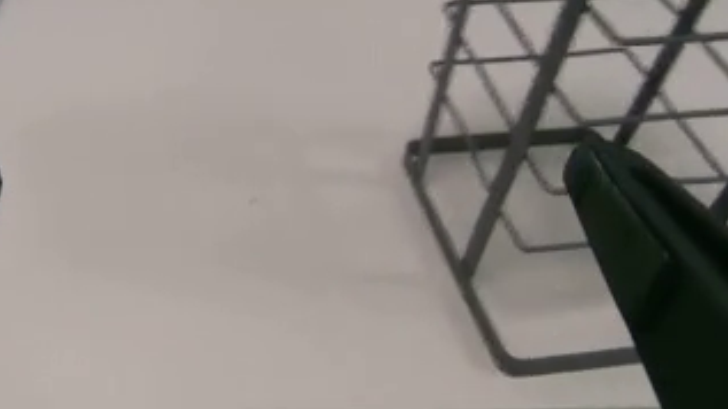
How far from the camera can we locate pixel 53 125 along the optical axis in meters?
0.42

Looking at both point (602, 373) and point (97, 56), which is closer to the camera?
point (602, 373)

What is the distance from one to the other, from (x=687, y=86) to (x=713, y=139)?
0.05 metres

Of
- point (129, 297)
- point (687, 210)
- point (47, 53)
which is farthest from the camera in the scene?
point (47, 53)

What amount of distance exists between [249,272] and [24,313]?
0.11 meters

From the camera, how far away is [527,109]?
11.84 inches

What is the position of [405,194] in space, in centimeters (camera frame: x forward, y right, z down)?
(41.7, 2.0, -0.5)

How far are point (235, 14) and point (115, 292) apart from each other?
267mm

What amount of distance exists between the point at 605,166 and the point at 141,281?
0.880 feet

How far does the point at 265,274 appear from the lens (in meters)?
0.36

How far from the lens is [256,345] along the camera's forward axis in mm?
332

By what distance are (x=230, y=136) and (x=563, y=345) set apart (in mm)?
212

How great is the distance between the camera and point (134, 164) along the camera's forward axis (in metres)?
0.41

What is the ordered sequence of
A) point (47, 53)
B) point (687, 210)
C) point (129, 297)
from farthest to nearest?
point (47, 53), point (129, 297), point (687, 210)

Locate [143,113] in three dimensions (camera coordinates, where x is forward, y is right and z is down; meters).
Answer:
(0.442, -0.135, -0.055)

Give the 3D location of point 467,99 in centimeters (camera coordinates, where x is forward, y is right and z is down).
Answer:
(48.6, 6.1, -6.5)

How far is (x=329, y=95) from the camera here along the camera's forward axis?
478mm

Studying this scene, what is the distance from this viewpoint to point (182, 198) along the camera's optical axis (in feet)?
1.29

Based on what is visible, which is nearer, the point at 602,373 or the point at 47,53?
the point at 602,373

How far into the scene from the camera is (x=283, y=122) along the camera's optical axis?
451 mm

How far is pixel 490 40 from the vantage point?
1.791 feet

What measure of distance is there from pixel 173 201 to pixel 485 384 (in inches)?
7.14

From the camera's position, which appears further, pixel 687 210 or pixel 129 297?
pixel 129 297
